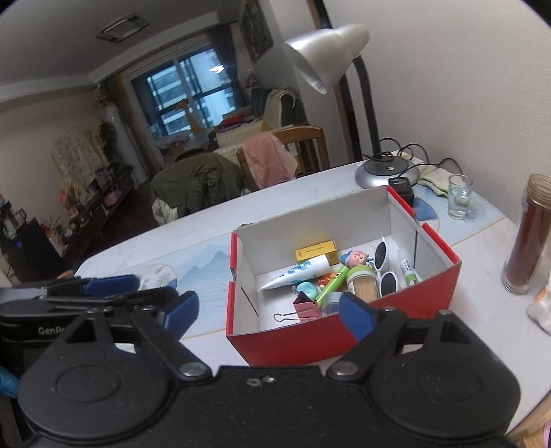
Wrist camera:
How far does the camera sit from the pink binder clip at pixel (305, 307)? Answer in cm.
The depth is 34.0cm.

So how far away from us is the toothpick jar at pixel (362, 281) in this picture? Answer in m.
It's about 0.346m away.

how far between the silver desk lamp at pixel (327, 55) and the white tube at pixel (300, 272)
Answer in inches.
That's roughly 15.2in.

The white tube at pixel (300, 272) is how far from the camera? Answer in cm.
That's 40.5cm.

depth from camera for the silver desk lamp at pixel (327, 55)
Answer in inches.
Depth: 14.5in.

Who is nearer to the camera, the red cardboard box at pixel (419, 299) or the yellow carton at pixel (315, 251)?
It's the red cardboard box.

